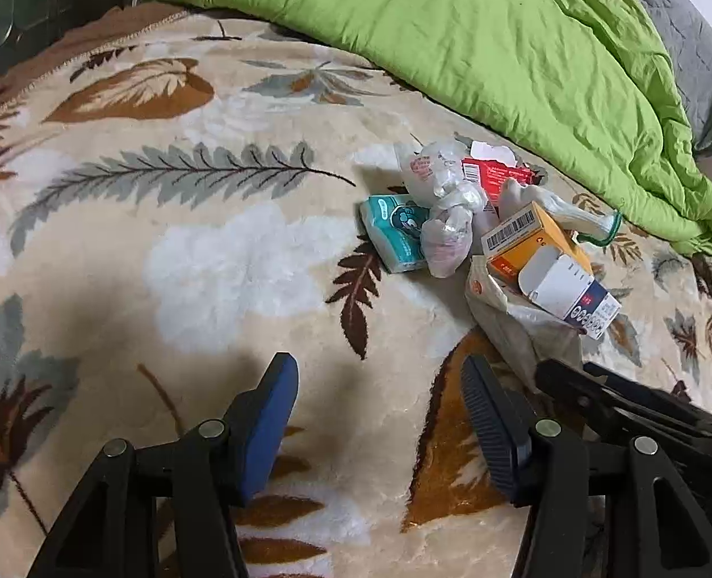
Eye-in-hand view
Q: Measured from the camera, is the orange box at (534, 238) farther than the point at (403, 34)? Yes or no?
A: No.
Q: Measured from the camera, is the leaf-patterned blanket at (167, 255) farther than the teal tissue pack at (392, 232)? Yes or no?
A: No.
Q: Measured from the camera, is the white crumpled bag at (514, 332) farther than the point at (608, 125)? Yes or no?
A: No.
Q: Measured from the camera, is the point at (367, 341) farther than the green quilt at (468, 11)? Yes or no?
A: No.
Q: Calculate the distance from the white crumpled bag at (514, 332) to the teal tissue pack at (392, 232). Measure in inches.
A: 3.8 in.
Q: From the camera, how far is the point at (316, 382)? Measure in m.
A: 0.160 m.
